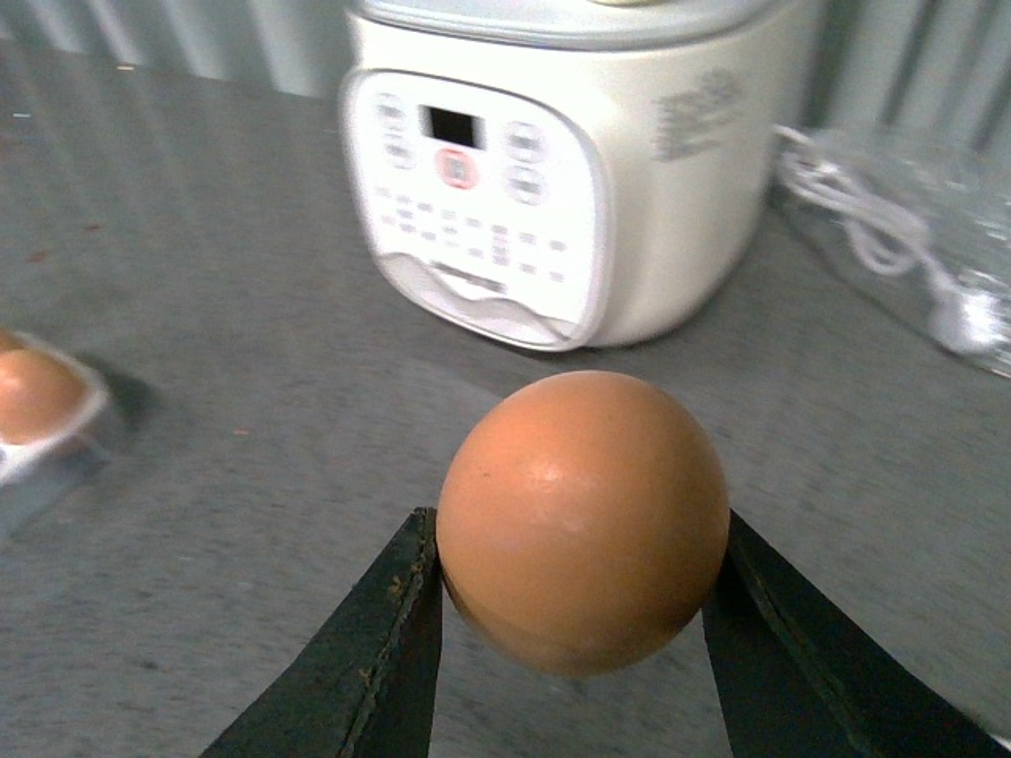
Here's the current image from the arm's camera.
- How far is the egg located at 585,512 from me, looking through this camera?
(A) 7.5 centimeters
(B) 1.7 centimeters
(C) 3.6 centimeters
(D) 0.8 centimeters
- (A)
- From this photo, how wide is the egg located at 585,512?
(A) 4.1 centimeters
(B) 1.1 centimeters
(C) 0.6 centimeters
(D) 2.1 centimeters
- (A)
